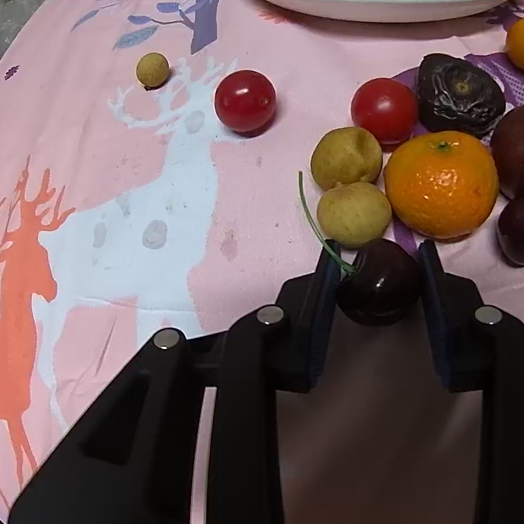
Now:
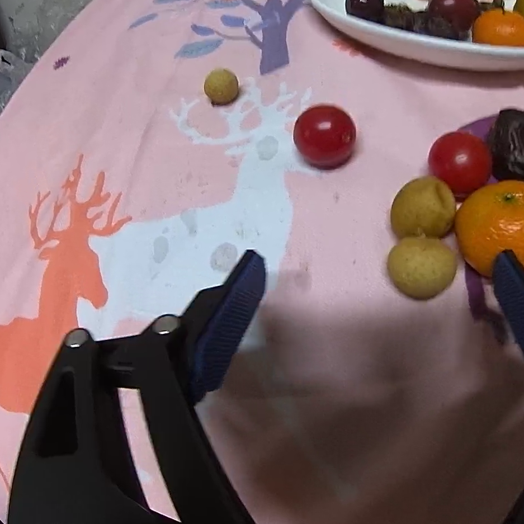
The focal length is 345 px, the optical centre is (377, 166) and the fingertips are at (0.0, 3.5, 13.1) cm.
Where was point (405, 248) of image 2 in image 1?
[322, 202]
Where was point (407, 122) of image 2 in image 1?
[331, 79]
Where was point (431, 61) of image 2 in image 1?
[356, 18]
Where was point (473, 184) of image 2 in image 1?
[398, 131]
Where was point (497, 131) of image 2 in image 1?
[420, 77]
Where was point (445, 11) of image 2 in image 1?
out of view
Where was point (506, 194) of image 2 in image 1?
[436, 144]
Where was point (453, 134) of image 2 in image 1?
[374, 81]
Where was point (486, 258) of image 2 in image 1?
[416, 212]
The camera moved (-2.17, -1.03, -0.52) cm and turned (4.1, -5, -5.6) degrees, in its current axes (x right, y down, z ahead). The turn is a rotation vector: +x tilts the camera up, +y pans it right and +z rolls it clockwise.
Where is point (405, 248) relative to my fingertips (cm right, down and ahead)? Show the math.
Same point in image 1: (322, 202)
Lens distortion: small
With the camera's turn undone = (322, 202) rotated by (-4.1, 5, 5.6) degrees = (348, 223)
Shift in x = 348 − 405 = -57 px
Pixels from centre = 348 − 377 = -29 px
Depth = (focal length × move right − pixels from centre × move ahead) ÷ shift = (345 × (-2.17) − (-29) × (-0.52)) ÷ (-57) = (-748.65 − 15.08) ÷ (-57) = -763.73 ÷ (-57) = 13.4 cm
Right of the camera = (x − centre x) × depth ÷ focal length = (405 − 377) × 13.4 ÷ 345 = 1.1 cm
Down from the camera = (y − centre y) × depth ÷ focal length = (248 − 166) × 13.4 ÷ 345 = 3.2 cm
From the fingertips = (right, down, depth) − fingertips = (1.1, 3.2, 13.4) − (0.0, 3.5, 13.1) = (1.1, -0.3, 0.3) cm
Between the fingers? yes
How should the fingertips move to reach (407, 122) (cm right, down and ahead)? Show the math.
Same point in image 1: (331, 79)
Lens distortion: small
With the camera's turn undone = (331, 79) rotated by (-4.1, 5, 5.6) degrees = (369, 103)
Shift in x = 369 − 407 = -38 px
Pixels from centre = 369 − 377 = -8 px
Depth = (focal length × move right − pixels from centre × move ahead) ÷ shift = (345 × (-2.17) − (-8) × (-0.52)) ÷ (-38) = (-748.65 − 4.16) ÷ (-38) = -752.81 ÷ (-38) = 19.8 cm
Right of the camera = (x − centre x) × depth ÷ focal length = (407 − 377) × 19.8 ÷ 345 = 1.7 cm
Down from the camera = (y − centre y) × depth ÷ focal length = (122 − 166) × 19.8 ÷ 345 = -2.5 cm
From the fingertips = (right, down, depth) − fingertips = (1.7, -2.5, 19.8) − (0.0, 3.5, 13.1) = (1.7, -6.0, 6.7) cm
Between the fingers? no
